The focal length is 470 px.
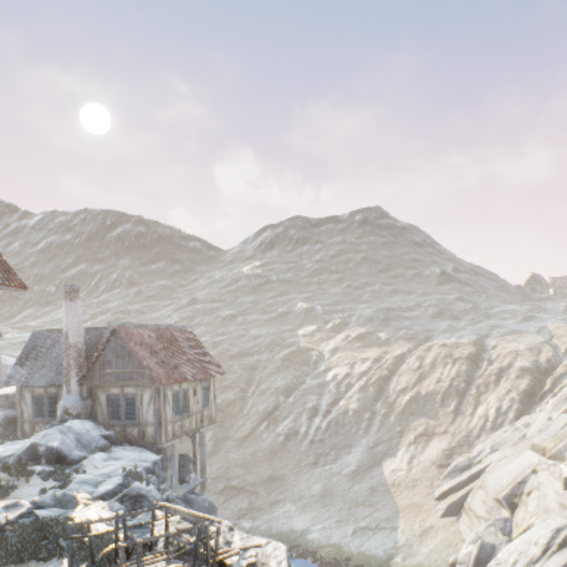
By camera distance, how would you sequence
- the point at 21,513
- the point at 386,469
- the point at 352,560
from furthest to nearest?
1. the point at 386,469
2. the point at 352,560
3. the point at 21,513

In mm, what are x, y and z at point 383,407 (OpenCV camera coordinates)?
(10783, 13538, 48495)

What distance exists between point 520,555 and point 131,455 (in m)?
19.1

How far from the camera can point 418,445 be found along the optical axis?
41354 millimetres

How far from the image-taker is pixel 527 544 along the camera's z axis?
69.0ft

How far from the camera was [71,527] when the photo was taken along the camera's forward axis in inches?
299

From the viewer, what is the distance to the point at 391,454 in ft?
136

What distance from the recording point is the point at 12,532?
433 inches

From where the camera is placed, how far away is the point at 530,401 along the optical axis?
140 ft

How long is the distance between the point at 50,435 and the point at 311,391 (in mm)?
37733

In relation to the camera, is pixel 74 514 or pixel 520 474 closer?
pixel 74 514

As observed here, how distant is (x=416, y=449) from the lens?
40834 millimetres

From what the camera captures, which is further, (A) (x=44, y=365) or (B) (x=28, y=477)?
(A) (x=44, y=365)

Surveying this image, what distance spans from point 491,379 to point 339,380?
1735cm

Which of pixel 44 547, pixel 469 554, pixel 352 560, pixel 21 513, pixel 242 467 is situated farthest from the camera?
pixel 242 467

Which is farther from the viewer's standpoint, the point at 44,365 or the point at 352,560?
the point at 352,560

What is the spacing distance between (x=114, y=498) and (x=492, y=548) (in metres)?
21.4

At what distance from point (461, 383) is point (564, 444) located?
21.0m

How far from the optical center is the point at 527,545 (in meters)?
21.0

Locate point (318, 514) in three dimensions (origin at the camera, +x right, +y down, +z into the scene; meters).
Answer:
(2.80, 18.39, 34.72)

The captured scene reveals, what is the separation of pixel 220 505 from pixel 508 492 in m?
22.3

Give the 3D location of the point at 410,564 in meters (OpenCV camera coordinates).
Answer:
(7.84, 17.48, 26.48)

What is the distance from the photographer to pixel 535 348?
51932 mm
